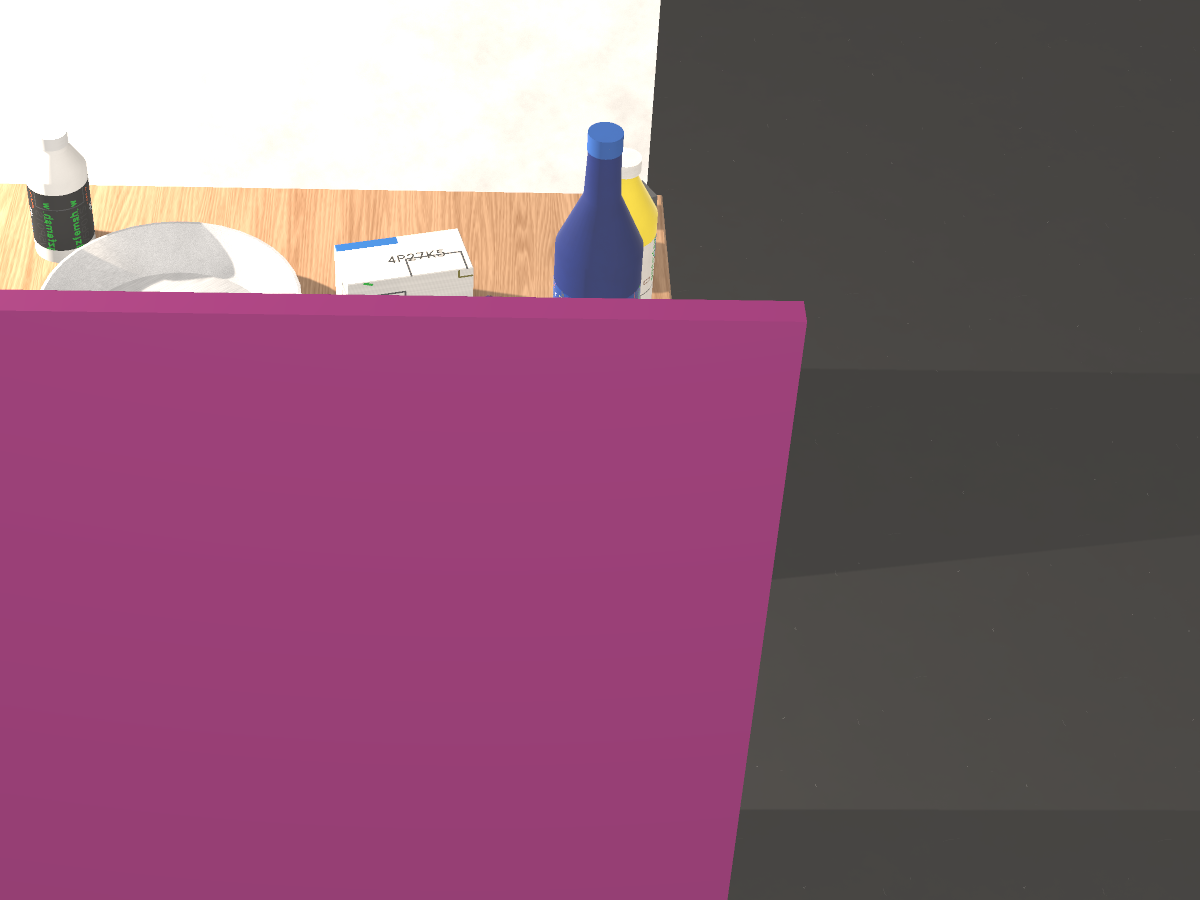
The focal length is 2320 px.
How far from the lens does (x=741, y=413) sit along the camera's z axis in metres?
1.459

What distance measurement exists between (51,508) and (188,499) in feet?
0.290

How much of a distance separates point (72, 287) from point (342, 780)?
0.692 metres

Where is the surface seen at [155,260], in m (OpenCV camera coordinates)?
(-0.424, -0.181, 2.220)

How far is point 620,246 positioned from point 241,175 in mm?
842

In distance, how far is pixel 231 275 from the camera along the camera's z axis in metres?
2.220

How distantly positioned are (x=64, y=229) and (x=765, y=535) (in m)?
0.954

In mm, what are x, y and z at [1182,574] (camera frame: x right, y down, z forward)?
(814, 174, 3249)

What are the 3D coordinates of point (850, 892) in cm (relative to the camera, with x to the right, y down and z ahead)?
(30.4, 53.6, 281.8)

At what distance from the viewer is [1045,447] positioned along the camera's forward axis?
3.432 meters

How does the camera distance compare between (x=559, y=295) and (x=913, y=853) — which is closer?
(x=559, y=295)

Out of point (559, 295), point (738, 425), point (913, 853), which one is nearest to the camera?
point (738, 425)

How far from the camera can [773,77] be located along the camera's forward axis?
13.532 feet

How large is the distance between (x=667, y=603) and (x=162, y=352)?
388mm

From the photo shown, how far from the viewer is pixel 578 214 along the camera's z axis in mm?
1960

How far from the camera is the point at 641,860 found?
69.46 inches

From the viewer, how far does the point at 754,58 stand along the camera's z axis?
13.671 ft

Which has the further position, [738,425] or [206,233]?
[206,233]

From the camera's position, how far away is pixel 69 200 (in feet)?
7.187

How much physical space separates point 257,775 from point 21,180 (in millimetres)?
1201

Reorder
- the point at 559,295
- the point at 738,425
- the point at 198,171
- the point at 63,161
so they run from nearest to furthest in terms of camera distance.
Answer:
1. the point at 738,425
2. the point at 559,295
3. the point at 63,161
4. the point at 198,171

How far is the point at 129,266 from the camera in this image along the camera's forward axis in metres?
2.212

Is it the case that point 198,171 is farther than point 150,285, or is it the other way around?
point 198,171
